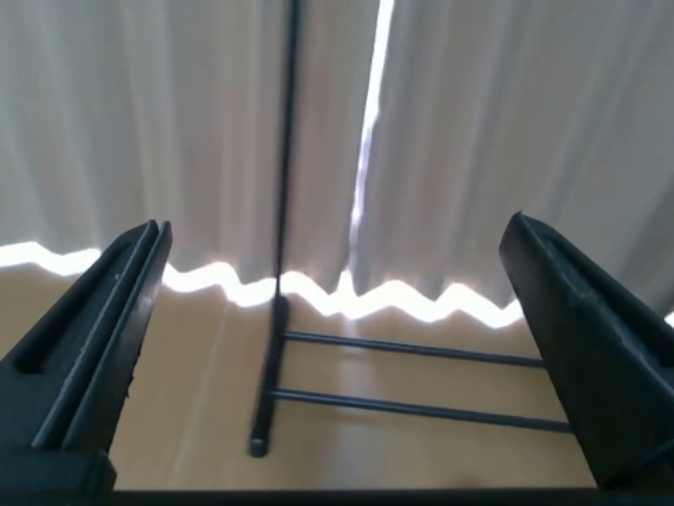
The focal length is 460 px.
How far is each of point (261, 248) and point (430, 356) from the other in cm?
46.2

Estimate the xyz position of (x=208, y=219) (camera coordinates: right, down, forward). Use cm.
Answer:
(-30.3, -7.8, 105.0)

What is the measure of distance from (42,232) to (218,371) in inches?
22.62

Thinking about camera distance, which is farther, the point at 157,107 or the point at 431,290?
the point at 431,290

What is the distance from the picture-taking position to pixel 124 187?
1.00 meters

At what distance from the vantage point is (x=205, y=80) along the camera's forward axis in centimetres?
86.4

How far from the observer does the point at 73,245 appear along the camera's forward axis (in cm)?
109.7

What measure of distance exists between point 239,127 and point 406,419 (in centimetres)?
68.1

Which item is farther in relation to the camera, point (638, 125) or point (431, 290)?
point (431, 290)

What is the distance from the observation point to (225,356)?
101.3 centimetres

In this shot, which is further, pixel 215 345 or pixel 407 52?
pixel 215 345

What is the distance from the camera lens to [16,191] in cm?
101.8

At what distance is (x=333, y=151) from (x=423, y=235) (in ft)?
0.93

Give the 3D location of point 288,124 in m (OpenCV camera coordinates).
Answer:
(-0.075, -0.194, 0.684)

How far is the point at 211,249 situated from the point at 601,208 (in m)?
0.87

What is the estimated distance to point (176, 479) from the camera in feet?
2.63

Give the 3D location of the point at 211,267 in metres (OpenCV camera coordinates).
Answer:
(-0.323, 0.037, 1.144)

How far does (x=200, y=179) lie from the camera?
3.237ft

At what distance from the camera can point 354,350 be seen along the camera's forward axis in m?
1.06

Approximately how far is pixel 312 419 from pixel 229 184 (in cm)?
52.6

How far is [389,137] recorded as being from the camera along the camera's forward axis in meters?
0.91
